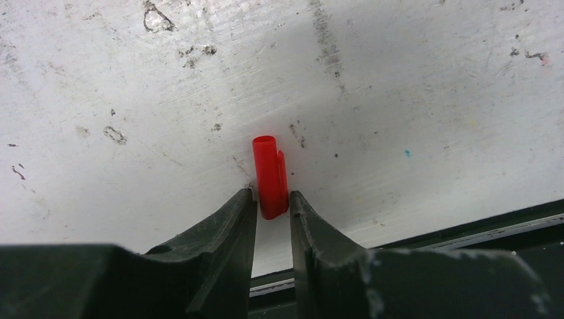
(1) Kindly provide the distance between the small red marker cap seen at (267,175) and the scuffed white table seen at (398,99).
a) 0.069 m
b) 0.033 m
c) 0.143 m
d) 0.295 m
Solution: a
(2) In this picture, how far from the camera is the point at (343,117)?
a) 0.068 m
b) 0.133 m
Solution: b
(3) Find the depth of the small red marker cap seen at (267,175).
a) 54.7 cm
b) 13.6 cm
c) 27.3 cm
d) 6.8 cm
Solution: b
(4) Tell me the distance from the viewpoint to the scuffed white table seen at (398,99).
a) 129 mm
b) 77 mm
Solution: a
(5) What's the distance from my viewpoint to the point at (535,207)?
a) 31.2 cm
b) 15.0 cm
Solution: b
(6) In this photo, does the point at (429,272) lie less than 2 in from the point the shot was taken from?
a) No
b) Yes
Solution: b
